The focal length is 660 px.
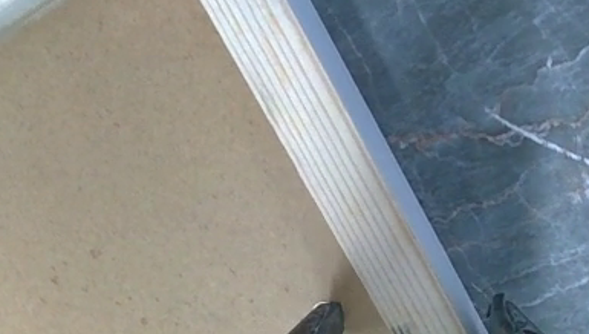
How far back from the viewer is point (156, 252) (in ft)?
0.53

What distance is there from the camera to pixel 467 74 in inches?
5.69

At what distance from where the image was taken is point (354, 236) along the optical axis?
138mm

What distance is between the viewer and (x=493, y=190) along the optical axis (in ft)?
0.49

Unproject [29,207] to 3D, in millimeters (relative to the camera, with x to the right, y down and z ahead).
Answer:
(-59, 10, 165)

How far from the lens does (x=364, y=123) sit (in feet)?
0.46

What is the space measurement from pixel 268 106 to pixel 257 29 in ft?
0.05

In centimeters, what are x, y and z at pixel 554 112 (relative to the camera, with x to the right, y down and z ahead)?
(5.8, -1.2, 14.1)

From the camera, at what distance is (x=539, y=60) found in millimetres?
140

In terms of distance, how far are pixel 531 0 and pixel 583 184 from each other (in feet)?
0.14

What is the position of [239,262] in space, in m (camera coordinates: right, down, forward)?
(-0.012, 0.022, 0.156)

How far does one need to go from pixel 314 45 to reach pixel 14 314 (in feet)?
0.33

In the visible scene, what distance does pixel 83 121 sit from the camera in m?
0.16

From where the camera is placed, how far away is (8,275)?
6.72 inches

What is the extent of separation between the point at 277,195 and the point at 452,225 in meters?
0.04

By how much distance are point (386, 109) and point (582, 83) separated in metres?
0.04

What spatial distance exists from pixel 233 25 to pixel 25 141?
0.193 ft

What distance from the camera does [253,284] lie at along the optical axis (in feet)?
0.51
